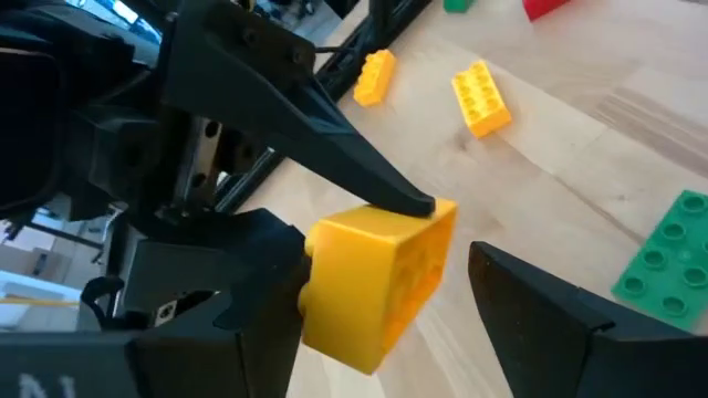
Give me a length estimate for the small yellow brick located at <377, 71>. Answer in cm. Format: JSON
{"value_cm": 7.3}
Which of these two is further from the camera: the small yellow brick located at <377, 71>, the yellow block located at <377, 249>? Format: JSON
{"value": "small yellow brick"}
